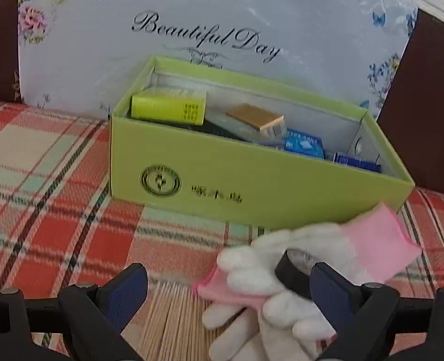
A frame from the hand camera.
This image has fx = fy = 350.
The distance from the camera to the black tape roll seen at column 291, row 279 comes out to 23.5 cm.
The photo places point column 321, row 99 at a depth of 40.0 cm.
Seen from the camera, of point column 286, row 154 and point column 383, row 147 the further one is point column 383, row 147.
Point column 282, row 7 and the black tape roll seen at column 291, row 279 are 28.4 cm apart.
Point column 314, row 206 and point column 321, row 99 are 16.0 cm apart.
